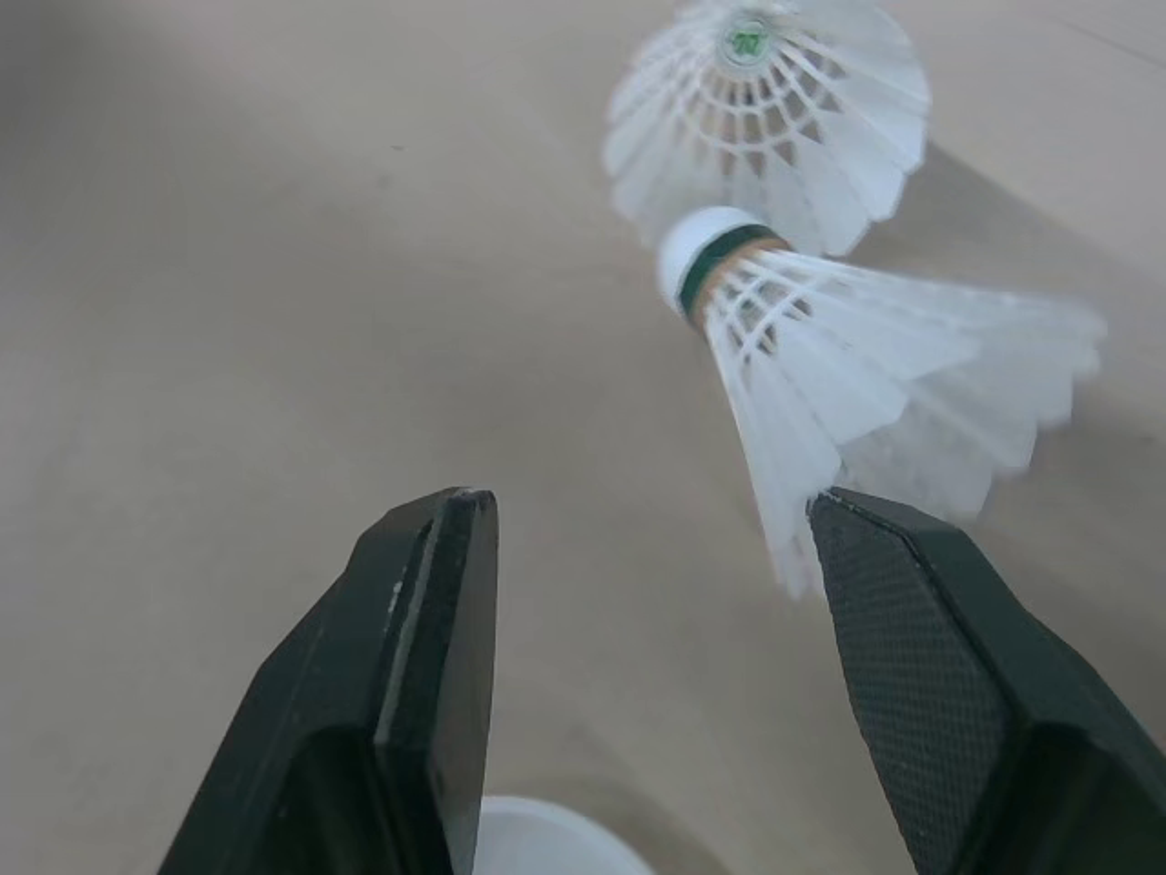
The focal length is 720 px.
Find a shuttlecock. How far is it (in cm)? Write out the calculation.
Location: (778, 110)
Endpoints: (609, 127), (924, 127)
Size in the image = 924 - 609 = 315 px
Real size ≈ 6.6 cm
Depth = focal length * real size / size in the image = 720 * 6.6 / 315 = 15.1 cm
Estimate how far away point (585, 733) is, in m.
0.12
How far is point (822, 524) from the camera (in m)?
0.10
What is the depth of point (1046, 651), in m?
0.06
